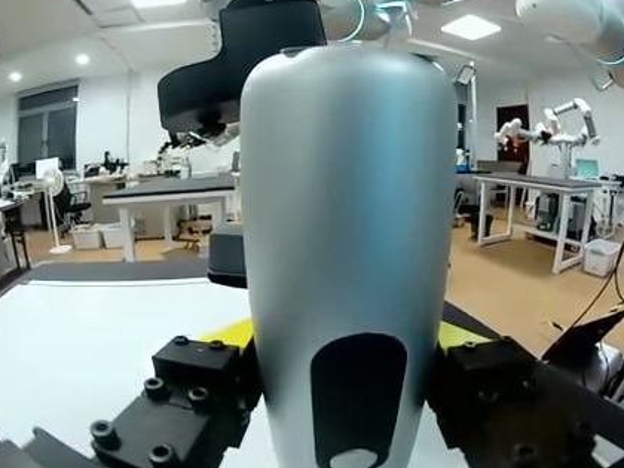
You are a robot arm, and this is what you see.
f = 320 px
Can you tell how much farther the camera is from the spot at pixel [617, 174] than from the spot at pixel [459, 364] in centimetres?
268.7 cm.
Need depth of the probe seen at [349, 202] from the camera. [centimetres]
6.6 cm.
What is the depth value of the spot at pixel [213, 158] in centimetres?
412.0 cm.
